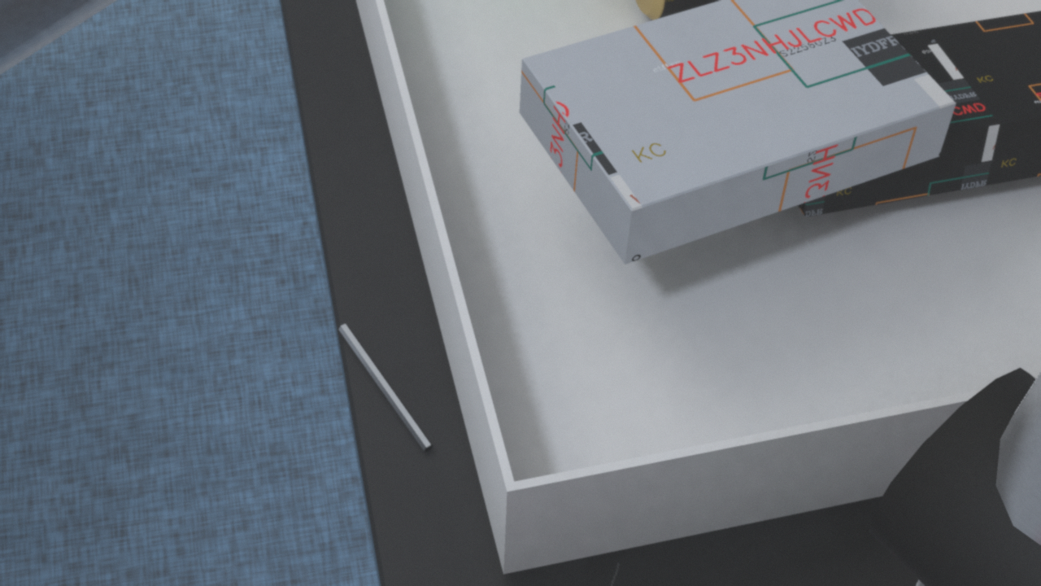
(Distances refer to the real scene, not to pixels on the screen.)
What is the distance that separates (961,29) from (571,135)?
0.258 meters

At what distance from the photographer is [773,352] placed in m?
0.803

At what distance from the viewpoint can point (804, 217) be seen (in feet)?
2.801

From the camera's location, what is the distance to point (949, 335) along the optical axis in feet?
2.662

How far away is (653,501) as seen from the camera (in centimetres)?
70.9

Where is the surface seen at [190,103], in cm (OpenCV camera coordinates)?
(-40.1, -23.0, 197.4)

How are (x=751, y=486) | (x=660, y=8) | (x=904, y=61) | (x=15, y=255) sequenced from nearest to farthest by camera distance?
(x=751, y=486) → (x=904, y=61) → (x=660, y=8) → (x=15, y=255)

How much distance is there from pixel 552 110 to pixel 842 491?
8.79 inches

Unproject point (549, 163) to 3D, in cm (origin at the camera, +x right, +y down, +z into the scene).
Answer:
(1.5, -6.9, 87.1)

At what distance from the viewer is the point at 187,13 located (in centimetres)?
206.5

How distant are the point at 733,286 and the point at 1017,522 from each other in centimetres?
33.9

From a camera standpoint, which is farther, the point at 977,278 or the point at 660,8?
the point at 660,8

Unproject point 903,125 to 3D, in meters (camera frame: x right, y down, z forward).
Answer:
(0.182, -0.079, 0.773)

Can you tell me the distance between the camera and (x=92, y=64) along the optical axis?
6.588ft

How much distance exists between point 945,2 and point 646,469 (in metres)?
0.413

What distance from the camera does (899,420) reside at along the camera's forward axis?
703 millimetres

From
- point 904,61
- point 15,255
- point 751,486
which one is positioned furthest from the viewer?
point 15,255

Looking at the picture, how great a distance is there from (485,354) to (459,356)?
49 mm

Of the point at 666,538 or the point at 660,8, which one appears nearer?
the point at 666,538

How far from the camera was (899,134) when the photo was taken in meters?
0.777

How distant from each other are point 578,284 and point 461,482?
12.7 centimetres

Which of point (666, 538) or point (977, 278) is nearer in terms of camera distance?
point (666, 538)

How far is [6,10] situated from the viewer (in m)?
0.175
